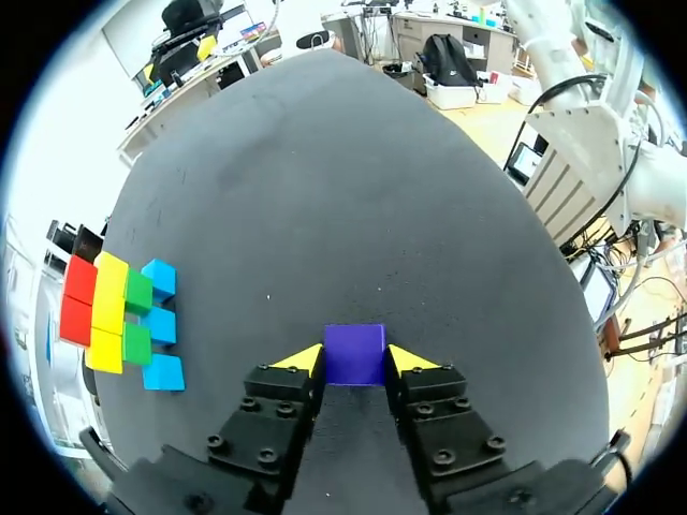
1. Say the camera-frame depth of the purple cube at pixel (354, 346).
9.7 centimetres
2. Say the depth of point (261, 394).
7.2 centimetres
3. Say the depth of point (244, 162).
22.2 centimetres
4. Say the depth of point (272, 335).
14.1 centimetres
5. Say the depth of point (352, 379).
9.2 centimetres
